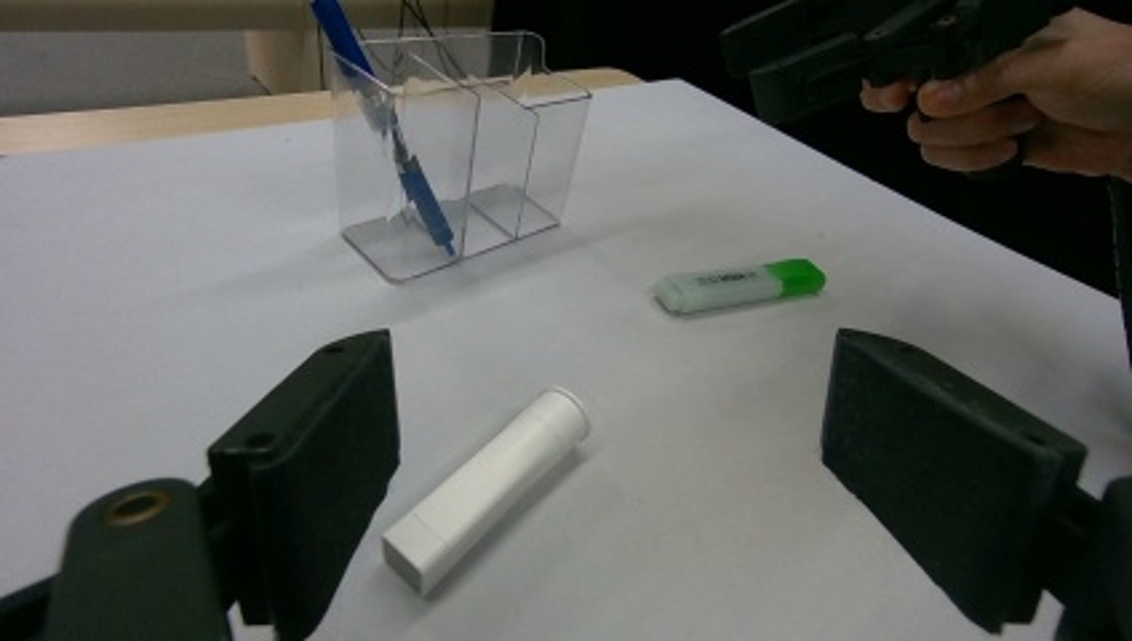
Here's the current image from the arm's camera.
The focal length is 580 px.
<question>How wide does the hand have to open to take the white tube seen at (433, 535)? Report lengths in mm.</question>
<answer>22 millimetres</answer>
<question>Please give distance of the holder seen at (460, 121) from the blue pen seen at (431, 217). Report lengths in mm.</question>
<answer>51 millimetres</answer>
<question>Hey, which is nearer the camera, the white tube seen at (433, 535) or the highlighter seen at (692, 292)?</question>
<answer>the white tube</answer>
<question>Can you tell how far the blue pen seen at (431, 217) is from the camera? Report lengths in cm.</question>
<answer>29.2 centimetres</answer>
